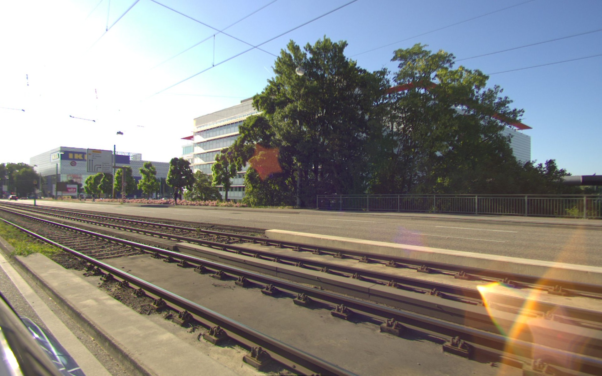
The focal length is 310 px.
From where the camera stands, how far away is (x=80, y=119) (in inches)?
691

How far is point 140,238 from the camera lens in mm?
10367

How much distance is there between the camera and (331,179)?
84.7 ft

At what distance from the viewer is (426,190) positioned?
2363cm

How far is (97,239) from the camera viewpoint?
36.0ft

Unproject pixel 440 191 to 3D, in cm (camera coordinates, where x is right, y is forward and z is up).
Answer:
(1084, 2348, -37)

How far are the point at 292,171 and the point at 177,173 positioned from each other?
20.8 metres

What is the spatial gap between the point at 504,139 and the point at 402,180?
808 cm

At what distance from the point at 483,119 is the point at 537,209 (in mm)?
7946

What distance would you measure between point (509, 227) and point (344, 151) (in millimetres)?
13680

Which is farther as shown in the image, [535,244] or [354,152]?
[354,152]

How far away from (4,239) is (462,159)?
84.2ft

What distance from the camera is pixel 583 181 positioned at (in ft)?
93.1

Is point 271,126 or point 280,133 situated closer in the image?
point 280,133

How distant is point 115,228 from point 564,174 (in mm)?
28147

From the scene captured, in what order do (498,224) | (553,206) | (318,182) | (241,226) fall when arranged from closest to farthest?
(241,226) → (498,224) → (553,206) → (318,182)

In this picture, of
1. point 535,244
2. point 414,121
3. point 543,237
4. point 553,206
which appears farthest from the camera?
point 414,121

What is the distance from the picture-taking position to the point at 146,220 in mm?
17539

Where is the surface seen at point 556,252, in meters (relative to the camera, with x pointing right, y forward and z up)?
(6.64, 7.99, -1.62)

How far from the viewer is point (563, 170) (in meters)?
22.1

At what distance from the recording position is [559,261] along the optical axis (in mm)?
6941

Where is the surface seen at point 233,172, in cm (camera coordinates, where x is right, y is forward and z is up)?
(-743, 3669, 165)

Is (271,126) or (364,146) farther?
(271,126)
